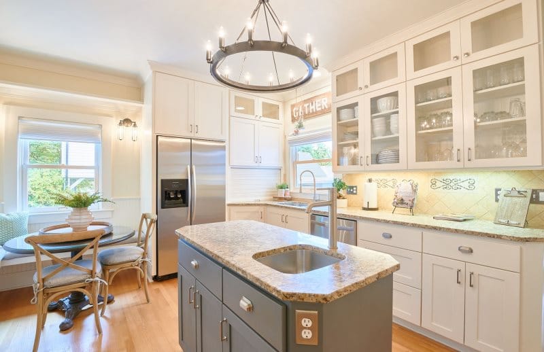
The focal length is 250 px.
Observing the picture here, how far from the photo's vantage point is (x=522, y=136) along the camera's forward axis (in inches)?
72.4

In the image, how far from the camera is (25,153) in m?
3.17

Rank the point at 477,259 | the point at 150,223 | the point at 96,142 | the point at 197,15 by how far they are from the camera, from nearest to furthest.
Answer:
1. the point at 477,259
2. the point at 197,15
3. the point at 150,223
4. the point at 96,142

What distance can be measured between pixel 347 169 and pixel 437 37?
1517 mm

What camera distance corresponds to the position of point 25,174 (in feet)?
10.4

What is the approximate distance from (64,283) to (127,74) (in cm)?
278

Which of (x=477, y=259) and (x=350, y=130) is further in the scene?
(x=350, y=130)

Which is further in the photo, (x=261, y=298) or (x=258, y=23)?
(x=258, y=23)

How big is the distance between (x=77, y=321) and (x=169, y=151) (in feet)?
6.48

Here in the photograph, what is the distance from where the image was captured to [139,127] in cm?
382

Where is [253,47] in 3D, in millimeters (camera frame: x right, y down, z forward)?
(-102, -706, 1369)

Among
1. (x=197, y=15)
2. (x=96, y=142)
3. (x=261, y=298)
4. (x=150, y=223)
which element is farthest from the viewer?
(x=96, y=142)

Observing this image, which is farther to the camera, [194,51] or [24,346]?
[194,51]

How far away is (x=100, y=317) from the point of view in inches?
94.7

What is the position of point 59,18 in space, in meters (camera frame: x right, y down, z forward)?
(-1.94, -1.44, 2.29)

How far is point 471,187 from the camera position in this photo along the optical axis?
2.26 m

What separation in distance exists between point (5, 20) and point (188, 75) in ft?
5.65

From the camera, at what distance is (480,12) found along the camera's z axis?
6.55 ft

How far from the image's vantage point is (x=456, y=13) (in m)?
2.10

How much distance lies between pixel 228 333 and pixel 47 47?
3561 millimetres

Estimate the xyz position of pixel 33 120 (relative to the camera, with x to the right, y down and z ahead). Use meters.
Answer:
(-3.03, -0.70, 3.18)

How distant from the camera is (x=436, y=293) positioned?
1957mm

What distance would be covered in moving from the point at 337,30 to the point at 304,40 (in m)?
0.34
